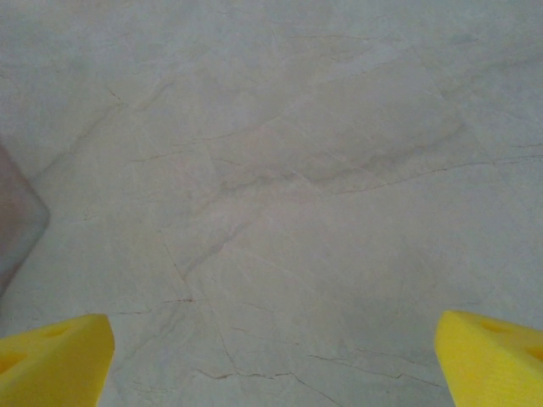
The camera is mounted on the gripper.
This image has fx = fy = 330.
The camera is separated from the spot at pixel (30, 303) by 29.6 cm.
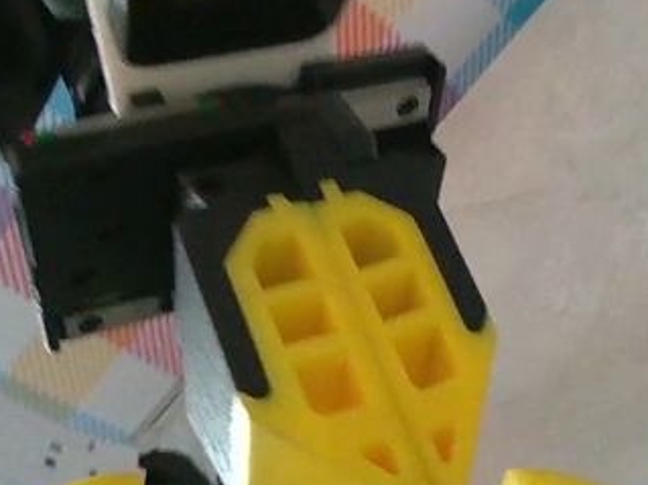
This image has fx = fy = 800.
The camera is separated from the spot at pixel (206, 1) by 13.2 cm.
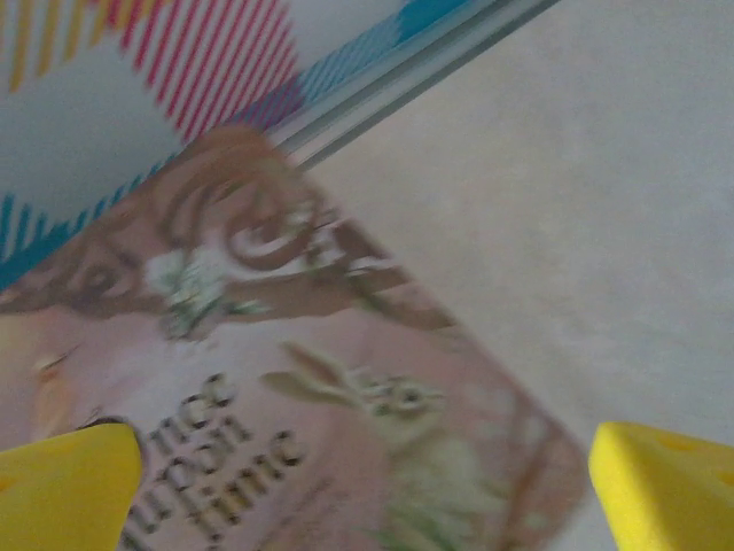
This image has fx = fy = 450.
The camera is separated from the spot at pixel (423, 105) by 27.0 cm.
